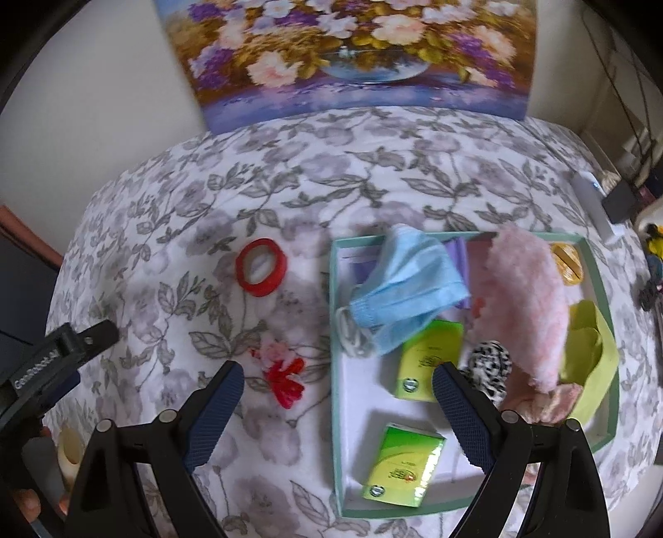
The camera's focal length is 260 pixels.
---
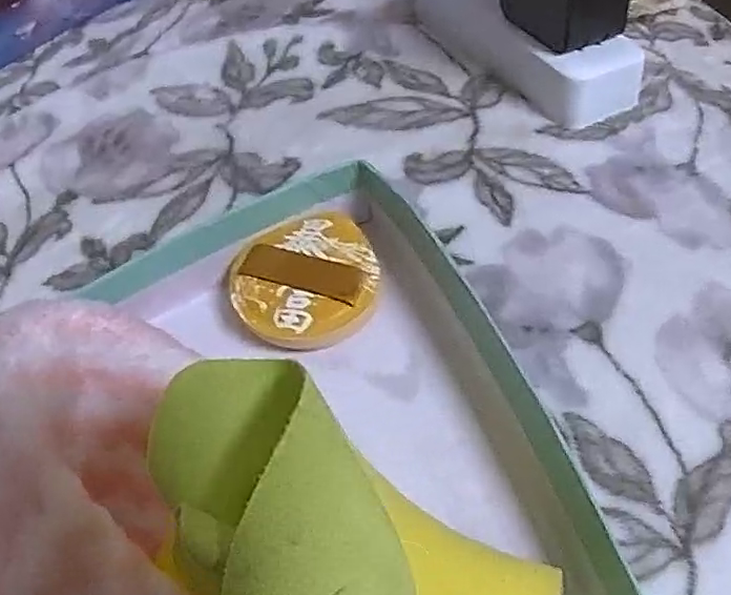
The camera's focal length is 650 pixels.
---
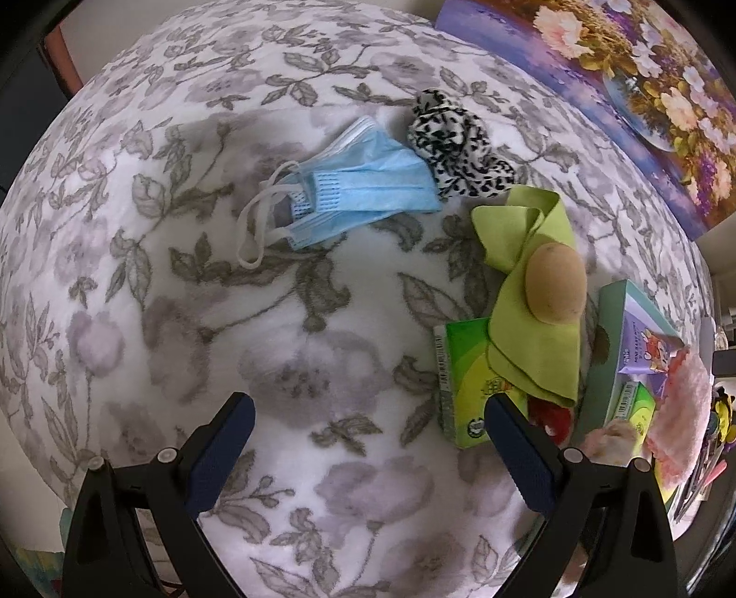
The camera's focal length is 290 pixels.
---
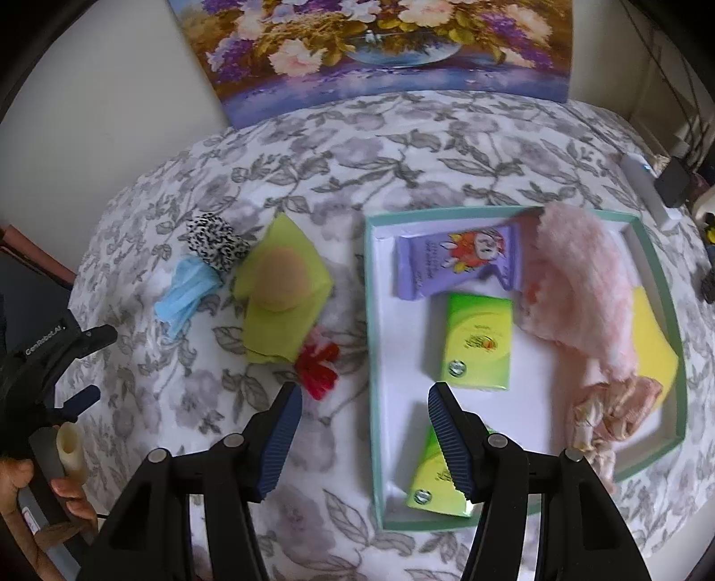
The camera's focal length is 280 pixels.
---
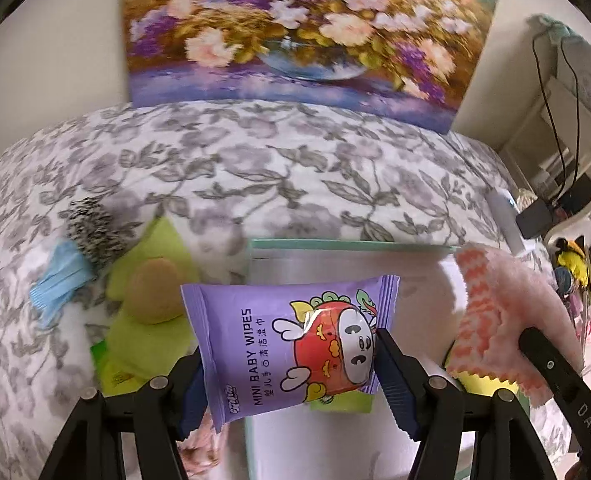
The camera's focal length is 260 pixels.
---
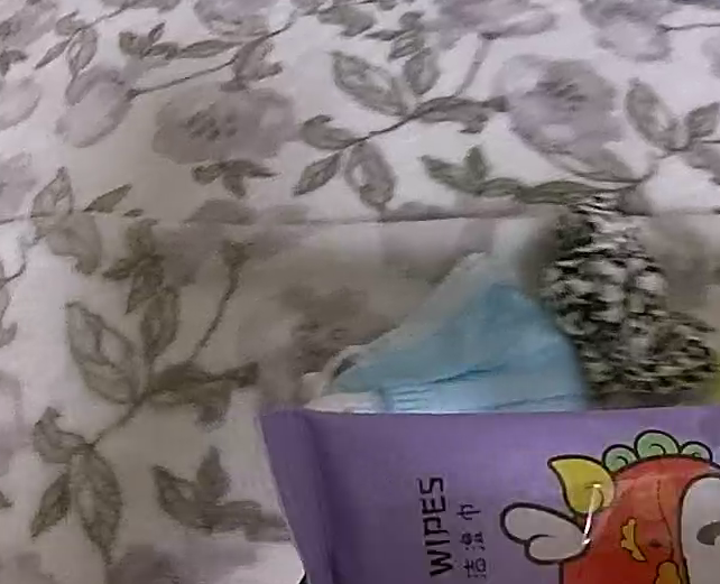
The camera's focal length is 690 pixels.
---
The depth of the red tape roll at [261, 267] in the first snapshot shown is 0.257 m.
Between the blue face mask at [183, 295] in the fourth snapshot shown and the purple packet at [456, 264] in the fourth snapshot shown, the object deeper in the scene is the blue face mask.
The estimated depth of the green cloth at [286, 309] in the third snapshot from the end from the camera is 0.215 m.
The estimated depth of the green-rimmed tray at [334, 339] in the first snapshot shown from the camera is 0.191 m.
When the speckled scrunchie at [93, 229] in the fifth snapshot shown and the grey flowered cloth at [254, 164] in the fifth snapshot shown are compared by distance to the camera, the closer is the speckled scrunchie.
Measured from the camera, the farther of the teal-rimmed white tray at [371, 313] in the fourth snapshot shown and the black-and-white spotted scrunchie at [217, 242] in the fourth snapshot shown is the black-and-white spotted scrunchie.
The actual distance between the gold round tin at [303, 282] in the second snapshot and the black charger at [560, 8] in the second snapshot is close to 0.153 m.
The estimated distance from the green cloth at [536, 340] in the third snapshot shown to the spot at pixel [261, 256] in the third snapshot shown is 0.158 m.
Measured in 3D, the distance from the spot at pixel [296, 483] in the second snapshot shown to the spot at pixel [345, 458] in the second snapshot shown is 0.011 m.
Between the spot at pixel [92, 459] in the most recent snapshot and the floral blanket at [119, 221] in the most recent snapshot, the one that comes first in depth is the spot at pixel [92, 459] in the most recent snapshot.
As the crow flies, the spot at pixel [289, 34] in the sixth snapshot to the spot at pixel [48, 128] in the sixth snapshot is 0.145 m.
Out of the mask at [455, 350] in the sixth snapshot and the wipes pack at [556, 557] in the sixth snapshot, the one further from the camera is the mask.
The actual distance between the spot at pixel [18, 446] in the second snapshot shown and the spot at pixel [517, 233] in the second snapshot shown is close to 0.183 m.
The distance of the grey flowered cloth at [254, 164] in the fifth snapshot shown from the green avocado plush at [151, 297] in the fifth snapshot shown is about 0.187 m.
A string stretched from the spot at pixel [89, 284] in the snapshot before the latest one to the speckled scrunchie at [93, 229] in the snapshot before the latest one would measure 0.059 m.
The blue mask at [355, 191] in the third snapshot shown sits 0.135 m from the camera.
